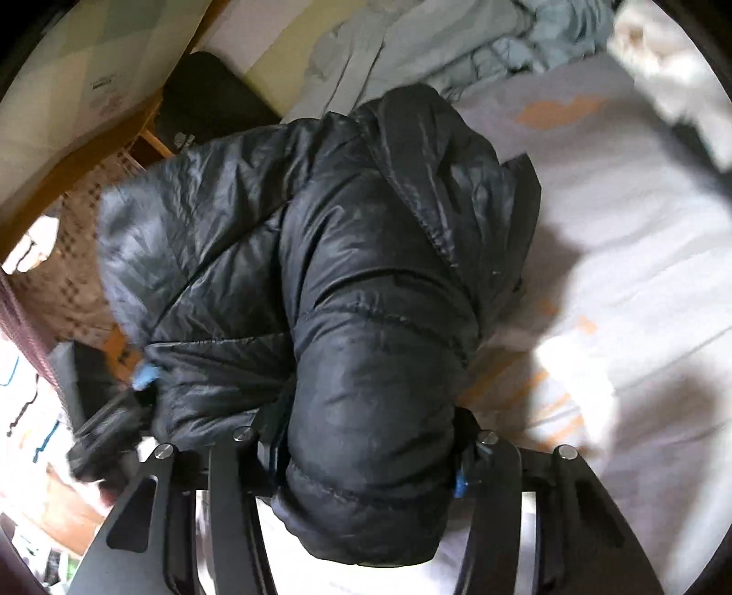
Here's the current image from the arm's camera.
(1) How far is the spot at pixel (519, 456) from me, looking through this camera (centimetres)?
Solution: approx. 6.4 cm
(2) Looking from the camera, how much further away is the spot at pixel (187, 115) than the spot at pixel (371, 450) (centimetres)?
Solution: approx. 72.6 cm
(3) How far from the camera would you say the spot at pixel (270, 124) is (centimetres)?
Solution: approx. 87.5 cm
(4) I want the one farther from the camera, the spot at pixel (414, 440) or the spot at pixel (523, 398).
Solution: the spot at pixel (523, 398)
(5) does the spot at pixel (433, 426) exceed 13 cm in distance from the camera
Solution: no
(6) How far is the spot at pixel (187, 115) away from the spot at pixel (433, 426) (centimetres)?
Solution: approx. 134.6 cm
